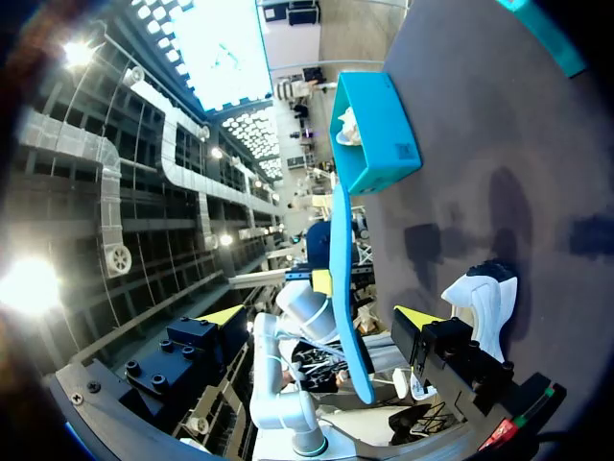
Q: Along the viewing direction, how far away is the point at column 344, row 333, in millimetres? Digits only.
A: 195
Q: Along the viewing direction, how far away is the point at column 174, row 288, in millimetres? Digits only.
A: 4001
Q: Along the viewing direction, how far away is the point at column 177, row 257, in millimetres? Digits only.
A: 4327
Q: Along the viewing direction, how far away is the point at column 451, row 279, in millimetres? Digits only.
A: 378
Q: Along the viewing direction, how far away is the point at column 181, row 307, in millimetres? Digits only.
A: 4117
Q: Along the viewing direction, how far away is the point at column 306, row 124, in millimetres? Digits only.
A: 6528
